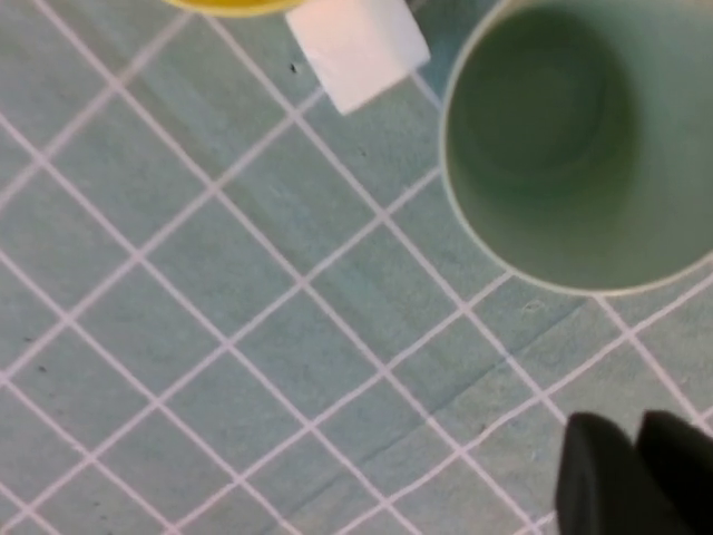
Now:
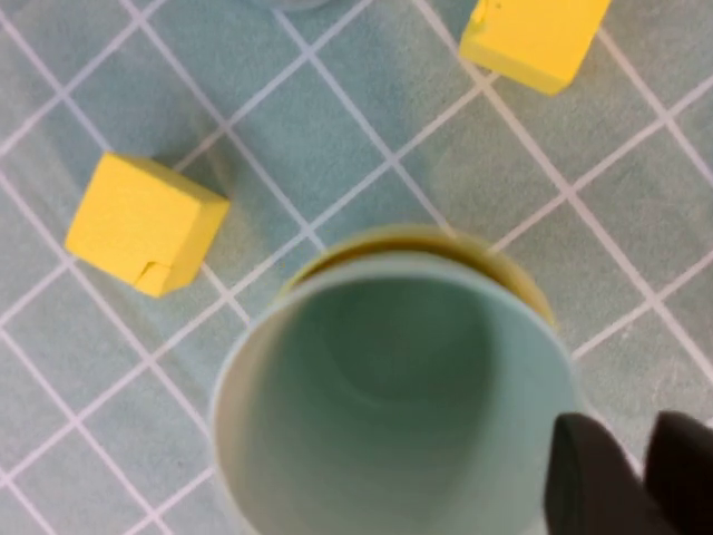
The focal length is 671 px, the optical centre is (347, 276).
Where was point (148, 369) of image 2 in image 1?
out of view
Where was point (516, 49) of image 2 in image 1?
out of view
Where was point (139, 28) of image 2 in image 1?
out of view
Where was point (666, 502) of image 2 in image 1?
on the gripper
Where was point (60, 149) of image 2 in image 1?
out of view
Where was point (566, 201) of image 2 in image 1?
out of view
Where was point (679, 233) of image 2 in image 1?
out of view
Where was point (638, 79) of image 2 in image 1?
out of view
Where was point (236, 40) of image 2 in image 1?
out of view
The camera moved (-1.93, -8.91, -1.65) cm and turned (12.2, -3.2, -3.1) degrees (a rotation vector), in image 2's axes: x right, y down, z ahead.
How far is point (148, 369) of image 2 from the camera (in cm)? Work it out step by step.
Match in image 1: out of view, so can't triangulate
Estimated depth: about 26.3 cm
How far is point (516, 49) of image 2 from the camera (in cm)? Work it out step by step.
Match in image 1: out of view, so can't triangulate
Estimated depth: about 20.4 cm
